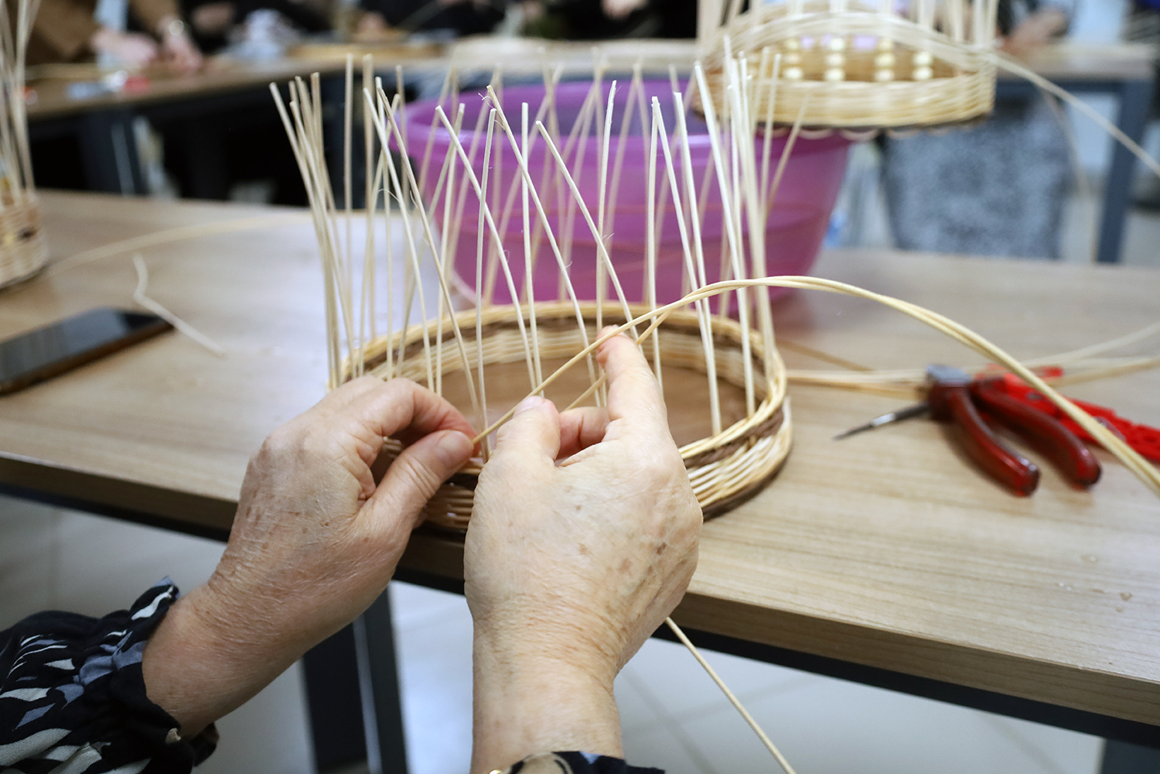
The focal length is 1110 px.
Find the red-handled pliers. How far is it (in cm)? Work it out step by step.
Pixel: (984, 442)
Edge pixels: (879, 416), (1097, 474)
Size in the image = sqrt((1097 - 879)^2 + (474 - 416)^2) = 226 px
Real size ≈ 12.6 cm
Distance = focal length * real size / size in the image = 1110 * 12.6 / 226 = 61.9 cm
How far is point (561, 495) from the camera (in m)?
0.48
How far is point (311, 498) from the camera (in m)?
0.52
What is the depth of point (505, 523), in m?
0.48
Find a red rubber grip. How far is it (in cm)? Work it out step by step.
Pixel: (1041, 433)
Edge pixels: (974, 383), (1099, 477)
Size in the image = sqrt((1099 - 974)^2 + (477 - 383)^2) = 156 px
Real size ≈ 8.6 cm
Distance = focal length * real size / size in the image = 1110 * 8.6 / 156 = 61.2 cm
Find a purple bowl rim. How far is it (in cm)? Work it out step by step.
Pixel: (468, 135)
Edge pixels: (408, 114), (851, 142)
Size in the image = sqrt((851 - 408)^2 + (142 - 114)^2) = 444 px
Real size ≈ 30.4 cm
Distance = focal length * real size / size in the image = 1110 * 30.4 / 444 = 76.0 cm
